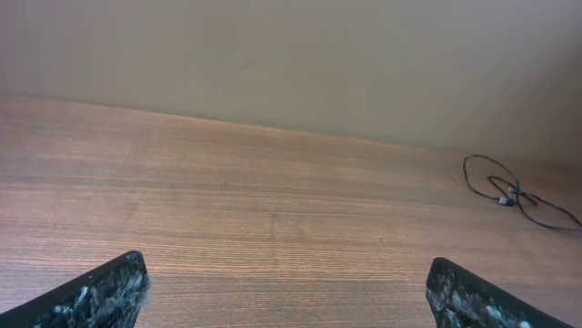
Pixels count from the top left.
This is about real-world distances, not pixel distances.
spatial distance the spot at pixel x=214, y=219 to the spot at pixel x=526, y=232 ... 49.2 cm
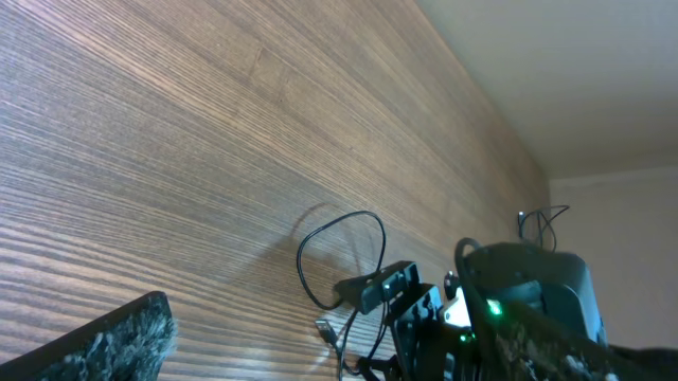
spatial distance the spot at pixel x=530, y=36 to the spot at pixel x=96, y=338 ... 72.9 cm
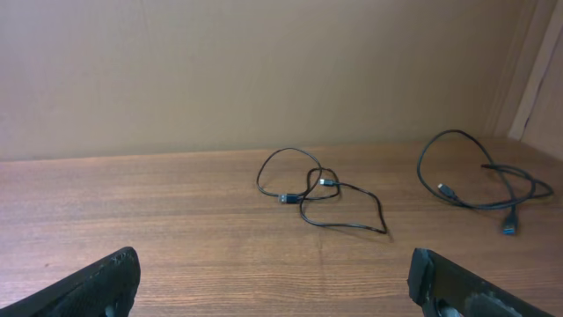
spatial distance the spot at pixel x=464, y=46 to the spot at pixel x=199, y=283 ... 63.4 cm
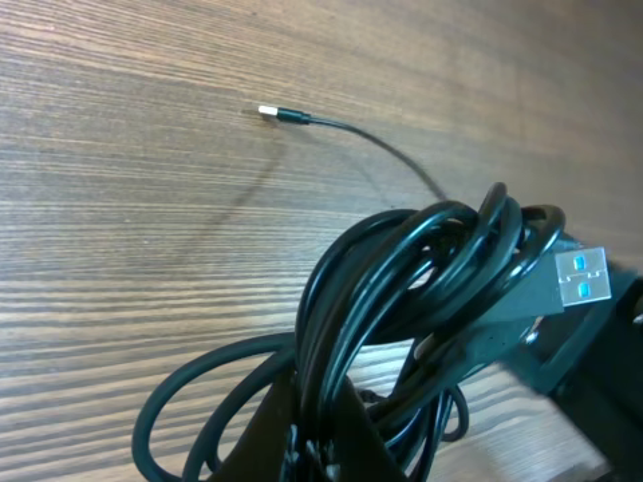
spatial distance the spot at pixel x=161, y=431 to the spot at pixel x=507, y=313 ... 20.1 cm
